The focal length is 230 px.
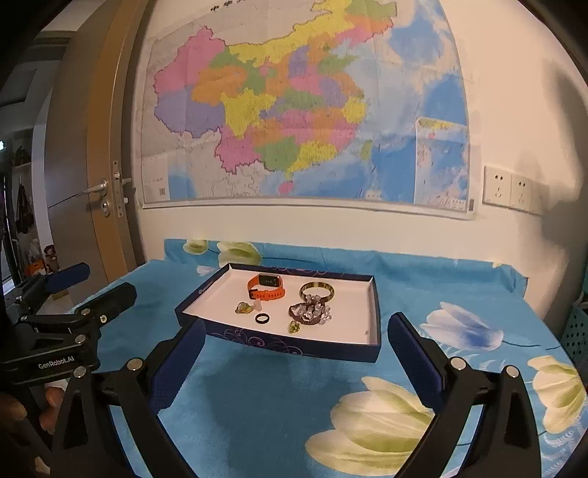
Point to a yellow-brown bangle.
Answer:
(317, 291)

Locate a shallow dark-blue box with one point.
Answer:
(294, 348)

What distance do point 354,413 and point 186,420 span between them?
0.571 ft

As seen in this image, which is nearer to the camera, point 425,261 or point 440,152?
point 440,152

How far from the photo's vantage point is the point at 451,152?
354 millimetres

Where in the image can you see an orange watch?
[265, 288]

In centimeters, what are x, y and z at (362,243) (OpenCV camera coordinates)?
(14.6, -2.3, 47.7)

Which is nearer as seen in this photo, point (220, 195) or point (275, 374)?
point (275, 374)

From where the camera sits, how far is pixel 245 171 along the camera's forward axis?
48.8cm

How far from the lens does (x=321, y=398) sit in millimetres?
204

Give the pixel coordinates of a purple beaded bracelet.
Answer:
(311, 314)

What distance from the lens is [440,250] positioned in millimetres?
431

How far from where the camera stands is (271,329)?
12.44 inches

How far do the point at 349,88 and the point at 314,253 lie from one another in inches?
14.55

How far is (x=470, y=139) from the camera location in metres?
0.327

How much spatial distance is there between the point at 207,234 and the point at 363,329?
0.461 m

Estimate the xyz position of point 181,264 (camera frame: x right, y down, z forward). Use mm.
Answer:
(-292, 26, 527)

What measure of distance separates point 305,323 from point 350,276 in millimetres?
136

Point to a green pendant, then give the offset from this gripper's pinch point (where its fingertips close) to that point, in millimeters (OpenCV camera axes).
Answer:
(293, 326), offset (-4, 69, 188)

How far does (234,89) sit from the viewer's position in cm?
41.6

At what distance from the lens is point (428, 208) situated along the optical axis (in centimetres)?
41.2

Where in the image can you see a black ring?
(263, 318)

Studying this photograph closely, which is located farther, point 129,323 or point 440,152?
point 440,152
